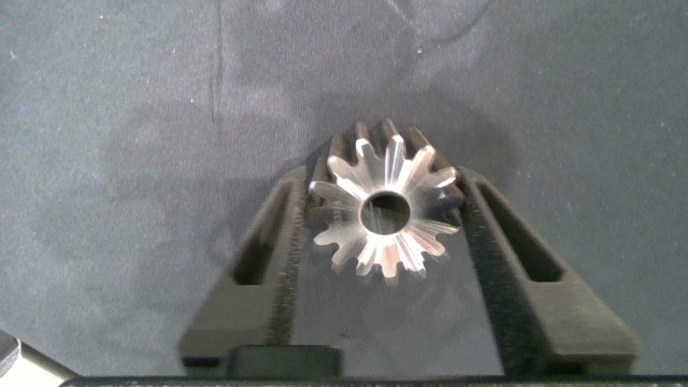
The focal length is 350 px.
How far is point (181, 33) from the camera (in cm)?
11.8
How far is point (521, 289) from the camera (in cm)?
7.5
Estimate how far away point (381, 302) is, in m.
0.17
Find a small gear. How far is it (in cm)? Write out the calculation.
Pixel: (383, 195)
Opposite edges: (331, 173), (444, 248)
Apparent size = √((444 − 331)² + (248 − 173)²) = 136 px
Real size ≈ 4.3 cm
Distance from the camera = focal length × real size ÷ apparent size = 350 × 4.3 ÷ 136 = 11.1 cm
